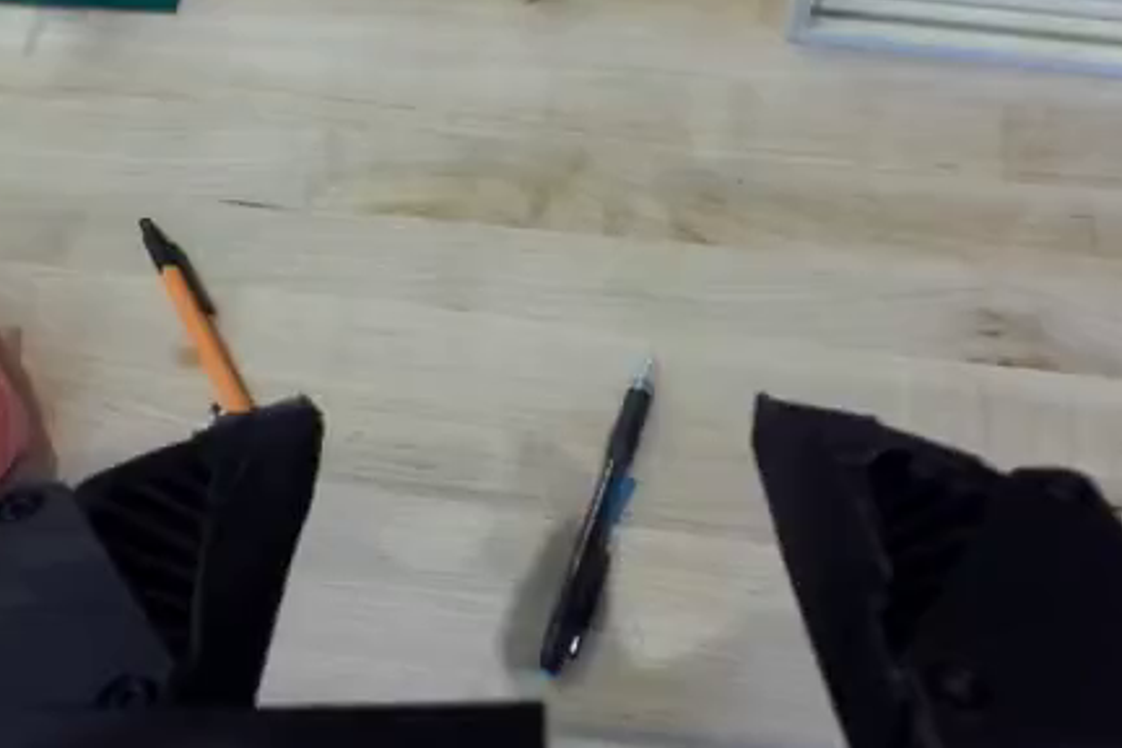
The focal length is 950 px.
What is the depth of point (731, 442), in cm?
42.2
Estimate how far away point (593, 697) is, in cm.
39.7
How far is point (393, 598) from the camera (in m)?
0.419
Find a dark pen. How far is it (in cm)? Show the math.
Location: (596, 520)
Edges: (553, 676), (654, 373)
Span in the image = sqrt((654 - 553)^2 + (676 - 373)^2) = 319 px
Actual span: about 13.8 cm
Depth = focal length * actual span / span in the image = 950 * 13.8 / 319 = 41.1 cm
